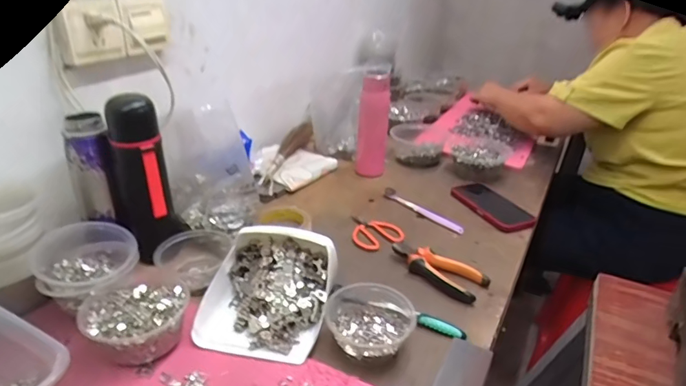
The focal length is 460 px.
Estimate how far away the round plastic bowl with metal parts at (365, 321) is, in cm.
56.6
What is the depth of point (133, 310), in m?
0.511
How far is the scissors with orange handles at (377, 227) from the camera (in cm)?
77.8
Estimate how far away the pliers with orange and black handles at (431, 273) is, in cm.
68.7
